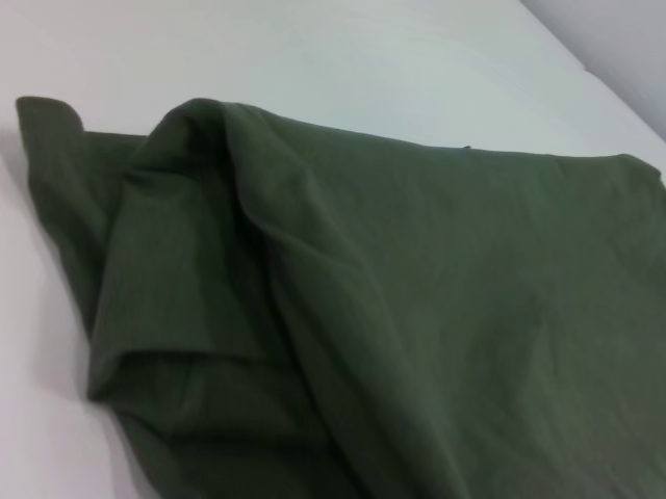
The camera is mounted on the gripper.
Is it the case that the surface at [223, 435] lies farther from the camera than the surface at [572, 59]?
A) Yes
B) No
B
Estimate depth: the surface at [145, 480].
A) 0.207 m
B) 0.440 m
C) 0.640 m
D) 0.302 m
A
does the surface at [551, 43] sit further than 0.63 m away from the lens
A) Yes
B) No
A
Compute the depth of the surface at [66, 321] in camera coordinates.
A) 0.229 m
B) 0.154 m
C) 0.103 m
A
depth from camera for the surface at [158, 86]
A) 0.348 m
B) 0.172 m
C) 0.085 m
A
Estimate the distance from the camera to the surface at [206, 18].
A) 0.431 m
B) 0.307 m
A
